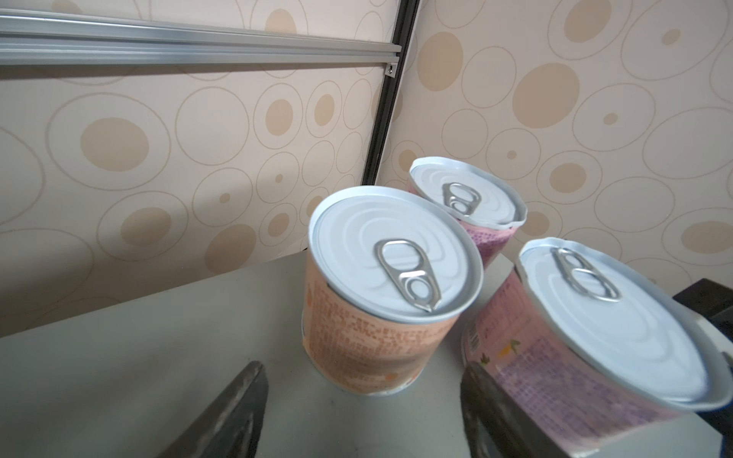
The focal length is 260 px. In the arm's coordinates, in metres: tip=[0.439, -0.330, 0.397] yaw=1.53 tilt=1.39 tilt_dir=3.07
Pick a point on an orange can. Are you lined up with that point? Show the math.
Orange can: at (388, 302)
Spot straight below the gripper: (348, 415)
Error right in the picture: about 0.005 m
Error up in the picture: about 0.011 m
Picture right, in the arm's axes = (cos(yaw), sin(yaw)) = (cos(1.53), sin(1.53)) = (0.041, 0.999)
Picture up, in the arm's axes = (-sin(yaw), cos(yaw)) = (-0.999, 0.041)
Move = error right * picture right + error up * picture up = 0.005 * (0.041, 0.999) + 0.011 * (-0.999, 0.041) = (-0.011, 0.005) m
Target = tip + move = (0.439, -0.330) + (-0.011, 0.005) = (0.428, -0.325) m
Length of the move = sqrt((-0.011)^2 + 0.005^2) = 0.012 m
Lined up (within 0.02 m)? 0.012 < 0.02, so yes
